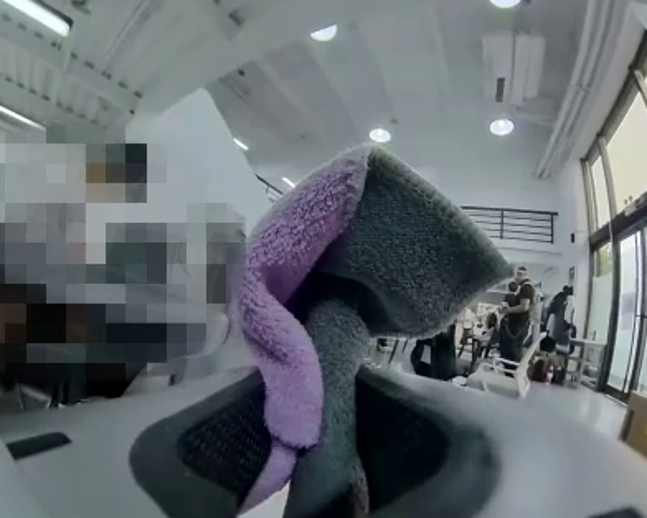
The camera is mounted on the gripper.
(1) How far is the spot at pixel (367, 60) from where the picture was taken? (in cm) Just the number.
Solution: 385.6
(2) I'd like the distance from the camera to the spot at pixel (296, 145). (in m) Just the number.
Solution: 6.761
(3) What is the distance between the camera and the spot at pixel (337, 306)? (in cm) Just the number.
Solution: 9.9
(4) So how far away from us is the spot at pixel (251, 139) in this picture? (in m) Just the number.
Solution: 6.156
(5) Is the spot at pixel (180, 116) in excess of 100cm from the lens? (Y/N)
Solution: Y
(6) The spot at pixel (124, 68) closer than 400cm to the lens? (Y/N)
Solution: Y
